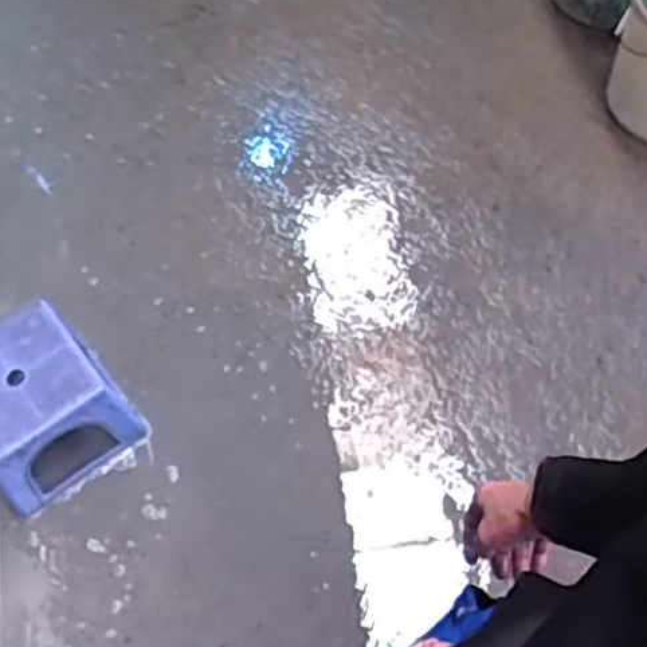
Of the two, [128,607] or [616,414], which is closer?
[128,607]

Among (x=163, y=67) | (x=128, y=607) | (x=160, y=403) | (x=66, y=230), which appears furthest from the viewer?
(x=163, y=67)

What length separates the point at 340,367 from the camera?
1605 mm

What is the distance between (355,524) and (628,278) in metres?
0.730

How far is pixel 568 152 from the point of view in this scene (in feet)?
6.123

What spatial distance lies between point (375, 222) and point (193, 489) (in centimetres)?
62.8

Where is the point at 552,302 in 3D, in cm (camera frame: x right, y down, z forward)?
(44.6, -4.1, 167.7)

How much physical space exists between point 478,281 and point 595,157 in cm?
43.8

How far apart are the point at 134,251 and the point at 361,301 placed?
1.539ft

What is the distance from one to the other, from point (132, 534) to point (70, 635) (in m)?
0.177

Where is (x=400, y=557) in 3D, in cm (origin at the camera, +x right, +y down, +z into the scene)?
(13.0, 39.3, 147.3)

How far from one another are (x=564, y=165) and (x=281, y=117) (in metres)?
0.625

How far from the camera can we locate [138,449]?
5.049 feet

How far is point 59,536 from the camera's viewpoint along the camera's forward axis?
1.454 m

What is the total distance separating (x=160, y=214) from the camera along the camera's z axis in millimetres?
1776

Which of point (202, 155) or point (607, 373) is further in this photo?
point (202, 155)

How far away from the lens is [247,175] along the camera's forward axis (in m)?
1.822

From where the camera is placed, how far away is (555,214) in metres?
1.787

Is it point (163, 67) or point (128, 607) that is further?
point (163, 67)

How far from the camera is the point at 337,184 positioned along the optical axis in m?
1.784

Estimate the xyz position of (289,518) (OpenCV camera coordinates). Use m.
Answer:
(-0.058, 0.333, 1.493)

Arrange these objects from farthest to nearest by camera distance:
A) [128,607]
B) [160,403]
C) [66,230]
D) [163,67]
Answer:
[163,67] → [66,230] → [160,403] → [128,607]

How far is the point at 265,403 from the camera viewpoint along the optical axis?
157.0cm
